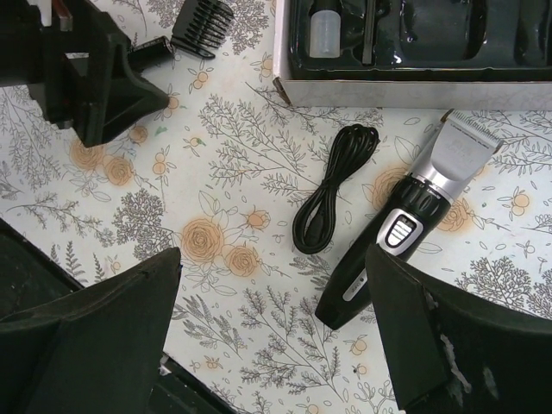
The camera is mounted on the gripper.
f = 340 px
Q: If the robot pushed the clipper sideways toward the black comb attachment, would it push to the left or right, as seen by the camera?
A: Left
Q: If the clipper should be pushed away from the black comb attachment, do the fingers go on its left or right side in the camera image?
A: Left
Q: In a NumPy image array indexed as img[row, col] with row 0 at the top, is the row index of the black comb attachment larger than that of the clipper?
A: No
